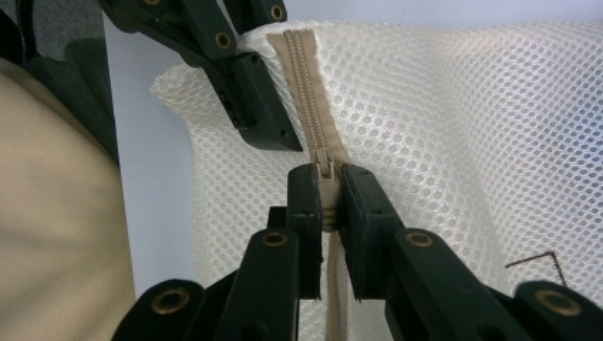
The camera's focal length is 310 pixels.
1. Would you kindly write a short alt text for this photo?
Black gripper fingers at the slider of a beige zipper on white mesh fabric.
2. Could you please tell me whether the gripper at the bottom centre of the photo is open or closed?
Nearly closed, around the zipper slider.
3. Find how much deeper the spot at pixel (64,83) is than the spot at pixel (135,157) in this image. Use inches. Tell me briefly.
Looks like 3 in.
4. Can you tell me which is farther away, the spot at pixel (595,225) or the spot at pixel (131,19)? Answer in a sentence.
The spot at pixel (595,225) is further.
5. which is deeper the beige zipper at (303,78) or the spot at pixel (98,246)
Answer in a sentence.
The farther one is the spot at pixel (98,246).
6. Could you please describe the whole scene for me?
A piece of white mesh fabric with a beige zipper lies on a pale, flat surface. Black gripper fingers reach in from the bottom to the zipper's slider, while another black jointed mechanism rests near the fabric's top left. A beige, cloth-like shape is visible along the left edge.
